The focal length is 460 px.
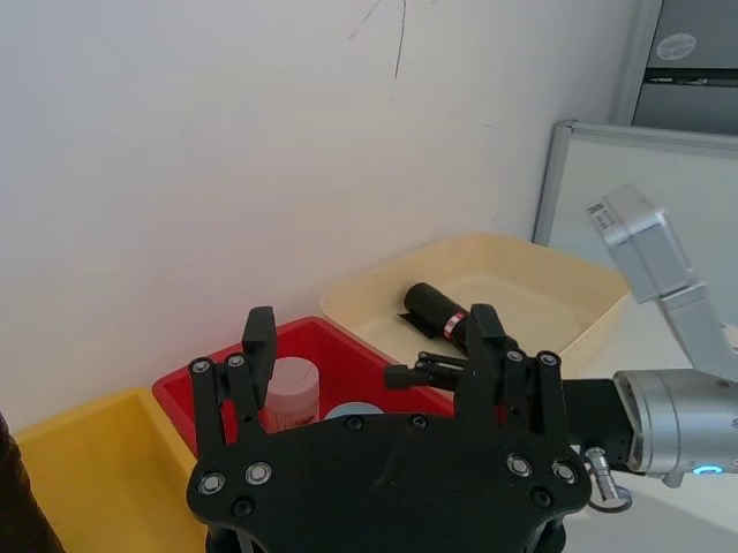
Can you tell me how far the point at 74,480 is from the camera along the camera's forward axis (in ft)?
1.293

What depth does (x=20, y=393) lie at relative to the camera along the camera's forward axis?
0.378 meters

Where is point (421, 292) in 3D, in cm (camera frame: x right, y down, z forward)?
(7.8, 2.0, 66.0)

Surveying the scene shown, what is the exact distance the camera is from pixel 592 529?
37.6cm

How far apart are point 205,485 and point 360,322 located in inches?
20.35

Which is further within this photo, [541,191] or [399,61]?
[541,191]

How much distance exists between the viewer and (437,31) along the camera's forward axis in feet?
1.901

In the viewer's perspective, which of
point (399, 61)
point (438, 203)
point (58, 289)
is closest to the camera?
point (58, 289)

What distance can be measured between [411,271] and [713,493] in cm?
42.6

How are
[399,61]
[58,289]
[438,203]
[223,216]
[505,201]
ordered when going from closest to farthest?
[58,289] < [223,216] < [399,61] < [438,203] < [505,201]

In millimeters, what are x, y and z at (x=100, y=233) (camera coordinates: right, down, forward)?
(-228, -38, 385)

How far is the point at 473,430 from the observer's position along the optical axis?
120 mm

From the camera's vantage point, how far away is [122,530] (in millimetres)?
373

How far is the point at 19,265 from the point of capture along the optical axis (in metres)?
0.348

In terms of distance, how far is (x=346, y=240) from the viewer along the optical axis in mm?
598

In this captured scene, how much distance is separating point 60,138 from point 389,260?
0.433m

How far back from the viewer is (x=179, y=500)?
394 mm

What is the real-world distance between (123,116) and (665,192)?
2.626 ft

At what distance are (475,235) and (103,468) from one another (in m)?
0.617

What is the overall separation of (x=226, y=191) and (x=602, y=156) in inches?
26.71

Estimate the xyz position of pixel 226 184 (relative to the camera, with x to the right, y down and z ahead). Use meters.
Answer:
(-0.141, -0.093, 0.454)

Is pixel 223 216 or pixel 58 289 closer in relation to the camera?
pixel 58 289

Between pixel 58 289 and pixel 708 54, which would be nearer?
pixel 58 289
